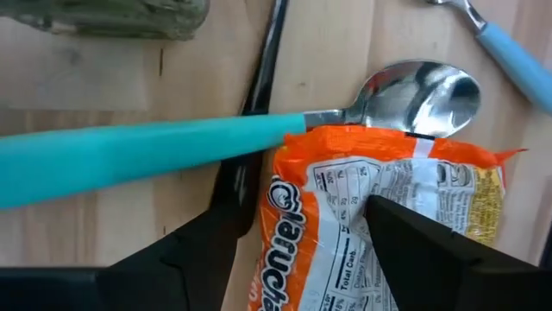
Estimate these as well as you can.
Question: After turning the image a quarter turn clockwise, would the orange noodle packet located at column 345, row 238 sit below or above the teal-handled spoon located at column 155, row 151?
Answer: Below

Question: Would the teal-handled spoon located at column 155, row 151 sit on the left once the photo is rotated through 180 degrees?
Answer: No

